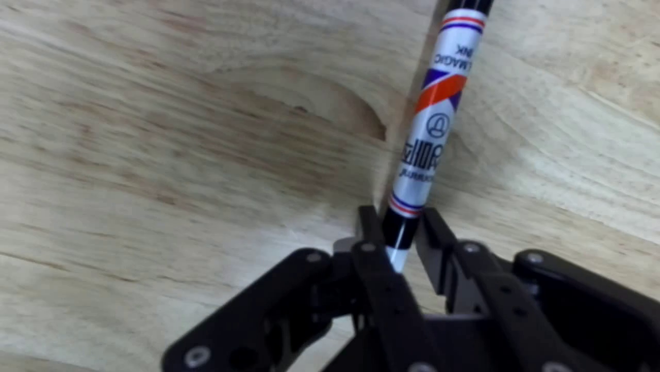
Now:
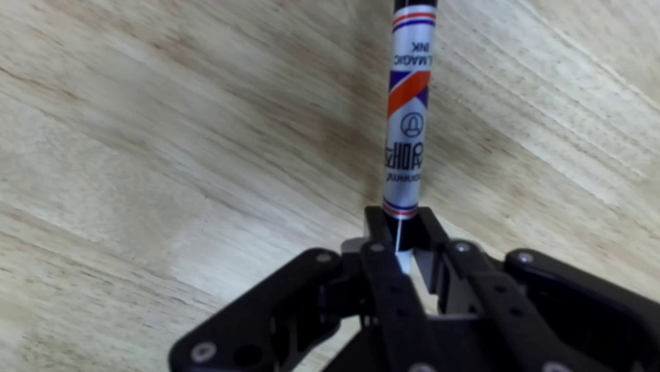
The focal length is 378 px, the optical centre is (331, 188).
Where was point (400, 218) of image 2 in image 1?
moved
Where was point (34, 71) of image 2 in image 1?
[195, 272]
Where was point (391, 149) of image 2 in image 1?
moved
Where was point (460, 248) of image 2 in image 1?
on the gripper
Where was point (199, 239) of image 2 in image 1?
out of view
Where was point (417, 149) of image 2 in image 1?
moved
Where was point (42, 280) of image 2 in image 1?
out of view
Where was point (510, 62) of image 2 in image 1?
[638, 175]
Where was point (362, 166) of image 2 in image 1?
hidden
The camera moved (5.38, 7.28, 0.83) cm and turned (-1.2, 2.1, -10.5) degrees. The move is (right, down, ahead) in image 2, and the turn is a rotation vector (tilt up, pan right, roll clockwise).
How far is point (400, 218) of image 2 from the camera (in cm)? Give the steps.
Match in image 1: it moved, so can't triangulate
Depth by eye ≈ 15.7 cm
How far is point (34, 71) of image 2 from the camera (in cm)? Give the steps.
Match in image 1: (195, 272)
Lens distortion: small
Without the rotation = (195, 272) rotated by (1.2, -2.1, 10.5) degrees = (167, 237)
Shift in y = 237 - 71 = 166 px
Pixels from centre = 237 - 188 = 49 px
Depth = (focal length × move down - pixels from centre × move ahead) / shift = (378 × 7.28 - 49 × 0.83) / 166 = (2751.84 - 40.67) / 166 = 2711.17 / 166 = 16.3 cm
